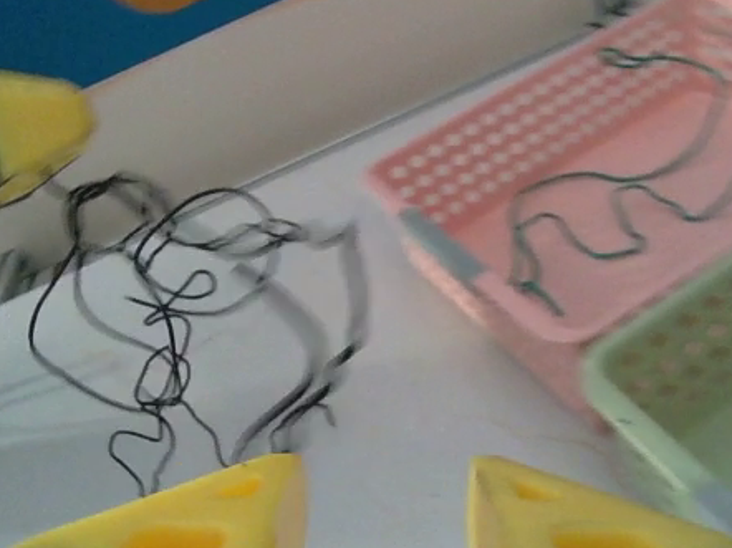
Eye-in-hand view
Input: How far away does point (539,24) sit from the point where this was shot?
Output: ~28.6 inches
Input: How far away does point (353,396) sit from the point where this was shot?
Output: ~15.4 inches
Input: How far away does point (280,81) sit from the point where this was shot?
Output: ~27.2 inches
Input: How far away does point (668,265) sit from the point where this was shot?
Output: ~14.7 inches
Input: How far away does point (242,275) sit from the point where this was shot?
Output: ~20.8 inches
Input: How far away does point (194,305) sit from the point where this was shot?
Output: ~20.5 inches
